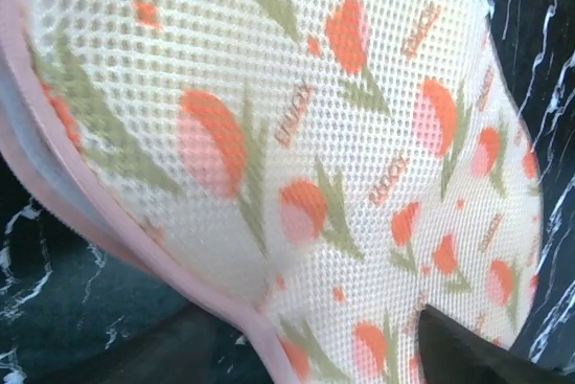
How far ahead along the tool axis is the tulip-print pouch from the TCP, in centimetres?
=> 3.5 cm
left/right distance from the fingertips to the tulip-print pouch
Answer in centimetres.
=> Left 1.0 cm
